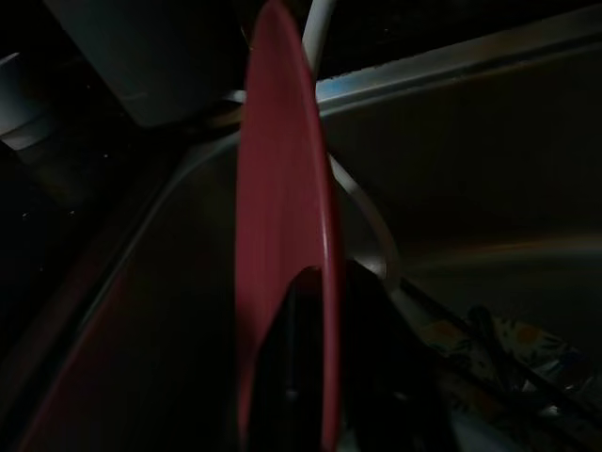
Give me the depth of the plate at pixel (281, 235).
0.164 m

Give me the depth of the surface at (582, 386).
0.273 m

Give me the depth of the surface at (581, 404).
0.267 m

Give me the depth of the surface at (578, 272).
0.331 m

Give me the depth of the surface at (233, 120).
0.334 m

Give me the depth of the surface at (459, 92).
0.280 m

